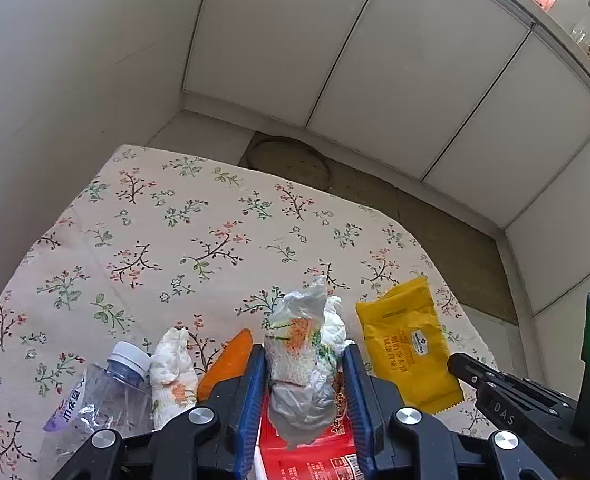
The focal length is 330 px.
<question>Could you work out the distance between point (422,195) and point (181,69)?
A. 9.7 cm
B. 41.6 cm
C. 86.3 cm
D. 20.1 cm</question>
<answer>C</answer>
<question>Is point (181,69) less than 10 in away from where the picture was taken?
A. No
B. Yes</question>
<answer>A</answer>
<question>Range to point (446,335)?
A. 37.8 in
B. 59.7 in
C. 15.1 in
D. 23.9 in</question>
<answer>C</answer>
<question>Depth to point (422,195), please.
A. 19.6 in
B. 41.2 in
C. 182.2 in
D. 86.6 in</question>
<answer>B</answer>
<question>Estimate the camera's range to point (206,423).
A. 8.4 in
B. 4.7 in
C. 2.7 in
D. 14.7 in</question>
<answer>C</answer>
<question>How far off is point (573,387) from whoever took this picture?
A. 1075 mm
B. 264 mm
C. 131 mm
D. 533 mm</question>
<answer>D</answer>
